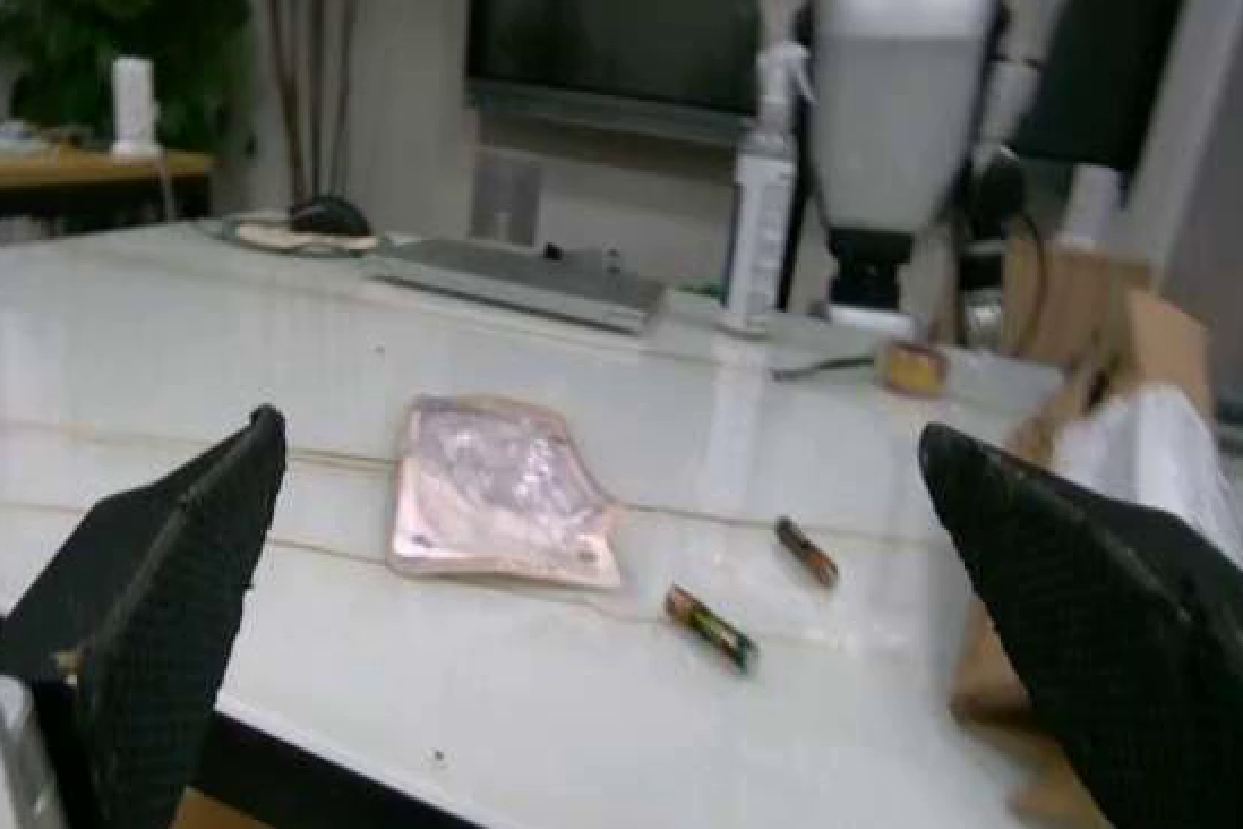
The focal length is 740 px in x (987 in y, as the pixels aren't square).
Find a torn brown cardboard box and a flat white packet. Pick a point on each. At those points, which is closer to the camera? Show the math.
Torn brown cardboard box: at (1130, 365), depth: about 33.4 cm
Flat white packet: at (503, 490), depth: about 39.6 cm
Depths: 33.4 < 39.6
Closer: torn brown cardboard box
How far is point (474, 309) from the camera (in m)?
0.724
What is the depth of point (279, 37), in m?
2.478
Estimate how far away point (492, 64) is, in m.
2.453
